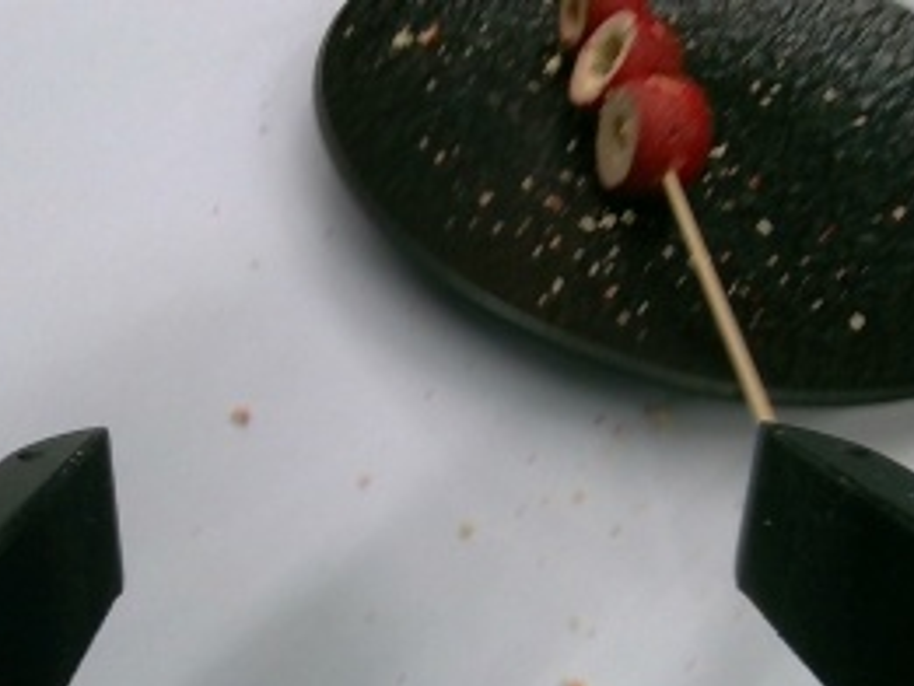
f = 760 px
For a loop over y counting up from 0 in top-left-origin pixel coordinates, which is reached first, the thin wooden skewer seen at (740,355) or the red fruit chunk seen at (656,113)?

The red fruit chunk.

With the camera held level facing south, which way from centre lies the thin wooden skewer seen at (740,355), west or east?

West.

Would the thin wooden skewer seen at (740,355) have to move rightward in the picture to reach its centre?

No.

